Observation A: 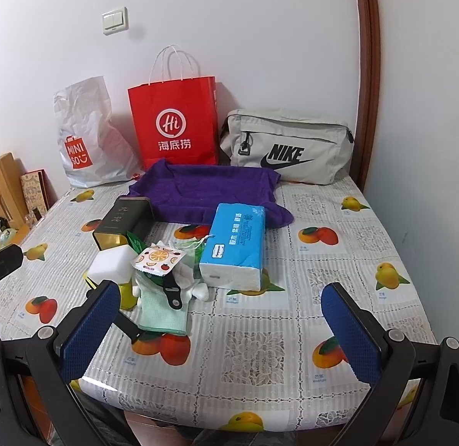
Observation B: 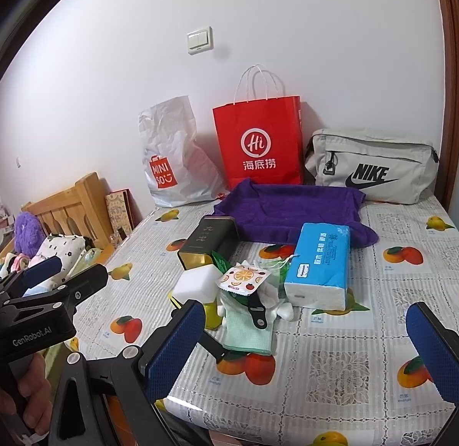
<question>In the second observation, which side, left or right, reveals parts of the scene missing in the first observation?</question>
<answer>Left.</answer>
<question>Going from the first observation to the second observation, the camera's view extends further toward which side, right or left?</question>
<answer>Left.</answer>
